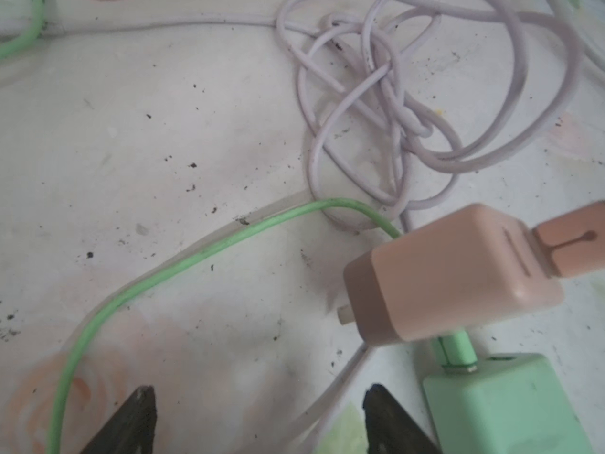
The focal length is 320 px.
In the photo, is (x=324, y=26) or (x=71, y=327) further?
(x=324, y=26)

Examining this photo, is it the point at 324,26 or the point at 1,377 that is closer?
the point at 1,377

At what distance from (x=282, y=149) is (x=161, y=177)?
5.5cm

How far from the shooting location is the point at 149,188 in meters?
0.123

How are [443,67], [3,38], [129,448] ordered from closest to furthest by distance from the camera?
[129,448] → [3,38] → [443,67]

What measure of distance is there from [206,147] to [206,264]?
0.049 meters

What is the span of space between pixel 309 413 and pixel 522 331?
106 millimetres

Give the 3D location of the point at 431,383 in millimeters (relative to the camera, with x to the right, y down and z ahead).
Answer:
(46, 53, 125)

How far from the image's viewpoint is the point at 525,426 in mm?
114

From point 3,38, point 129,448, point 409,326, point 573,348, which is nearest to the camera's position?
point 129,448

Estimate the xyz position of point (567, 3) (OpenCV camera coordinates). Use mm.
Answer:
(195, -157, 268)

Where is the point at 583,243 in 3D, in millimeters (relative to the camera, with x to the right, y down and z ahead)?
(68, 4, 89)

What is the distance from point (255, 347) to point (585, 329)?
0.158 metres

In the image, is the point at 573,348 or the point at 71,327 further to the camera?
the point at 573,348

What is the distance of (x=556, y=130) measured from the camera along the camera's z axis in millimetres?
213

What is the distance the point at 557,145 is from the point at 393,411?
0.195m

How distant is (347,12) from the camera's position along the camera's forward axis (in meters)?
0.191

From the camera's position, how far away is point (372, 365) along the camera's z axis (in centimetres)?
13.1

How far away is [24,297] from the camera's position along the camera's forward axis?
98 mm

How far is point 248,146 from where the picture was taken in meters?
0.143

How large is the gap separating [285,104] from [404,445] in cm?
13.4

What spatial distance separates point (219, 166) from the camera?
136 millimetres

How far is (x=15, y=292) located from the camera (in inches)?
3.84
